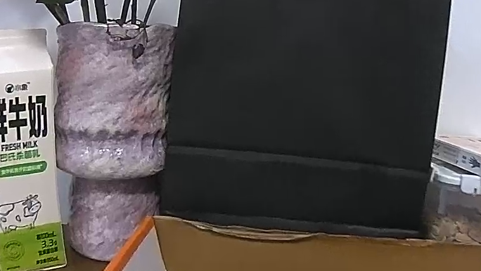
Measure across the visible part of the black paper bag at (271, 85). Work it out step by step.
Physical span ≈ 25.0 cm
Opposite edges: (172, 74), (438, 105)
Apparent span = sqrt((438 - 172)^2 + (105 - 74)^2) = 268 px
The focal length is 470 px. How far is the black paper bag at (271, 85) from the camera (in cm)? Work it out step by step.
Depth = focal length * physical span / apparent span = 470 * 25.0 / 268 = 43.8 cm
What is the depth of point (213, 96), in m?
0.43
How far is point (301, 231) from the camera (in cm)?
41.6
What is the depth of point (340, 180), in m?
0.45
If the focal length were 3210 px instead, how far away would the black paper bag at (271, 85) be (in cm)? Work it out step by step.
Depth = focal length * physical span / apparent span = 3210 * 25.0 / 268 = 299.4 cm
